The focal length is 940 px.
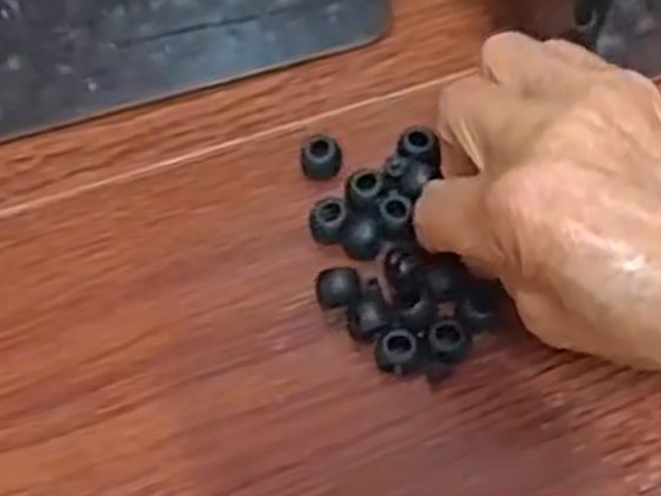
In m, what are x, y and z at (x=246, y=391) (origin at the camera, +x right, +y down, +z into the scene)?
(-0.027, 0.048, 0.308)

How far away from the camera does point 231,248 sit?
0.34 m

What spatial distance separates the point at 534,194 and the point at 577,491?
113mm

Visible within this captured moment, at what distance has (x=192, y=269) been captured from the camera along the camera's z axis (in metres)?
0.33

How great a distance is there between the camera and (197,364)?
31.0cm

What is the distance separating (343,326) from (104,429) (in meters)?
0.09

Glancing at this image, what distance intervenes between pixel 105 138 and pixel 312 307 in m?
0.11

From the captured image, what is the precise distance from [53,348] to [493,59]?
0.17m

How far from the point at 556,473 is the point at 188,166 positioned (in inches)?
6.95

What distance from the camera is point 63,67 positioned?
348mm

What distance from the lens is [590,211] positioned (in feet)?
0.80

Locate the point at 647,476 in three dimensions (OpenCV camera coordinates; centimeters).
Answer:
(10.5, 7.5, 29.7)

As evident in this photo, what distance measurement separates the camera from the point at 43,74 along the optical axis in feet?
1.14

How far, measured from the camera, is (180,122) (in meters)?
0.38

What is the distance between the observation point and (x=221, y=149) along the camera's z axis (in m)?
0.37

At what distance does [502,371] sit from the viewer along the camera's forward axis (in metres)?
0.32

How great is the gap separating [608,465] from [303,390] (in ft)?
0.34

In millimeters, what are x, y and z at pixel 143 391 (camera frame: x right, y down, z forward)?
(-60, 47, 306)
